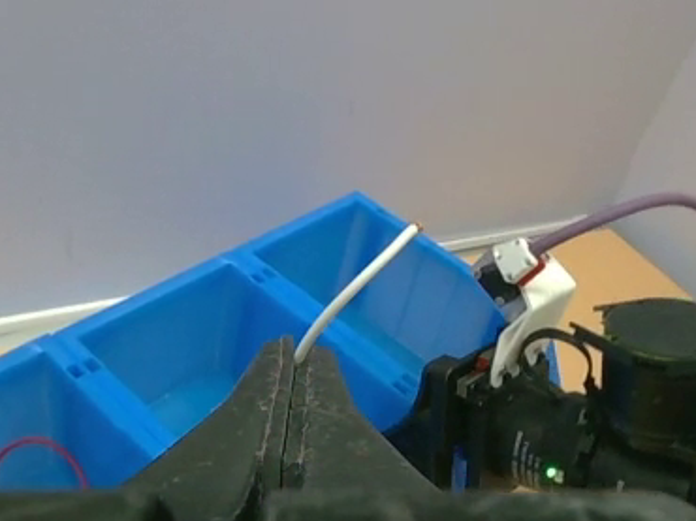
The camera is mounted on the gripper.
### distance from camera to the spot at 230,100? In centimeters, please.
Roughly 58.1 cm.

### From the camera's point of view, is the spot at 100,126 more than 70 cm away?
no

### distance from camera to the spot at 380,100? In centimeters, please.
Approximately 65.6 cm.

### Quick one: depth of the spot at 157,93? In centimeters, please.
It's about 54.4 cm away.

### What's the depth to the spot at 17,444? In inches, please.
18.2 in from the camera.

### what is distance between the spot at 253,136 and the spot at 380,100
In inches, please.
Estimated: 4.8 in.

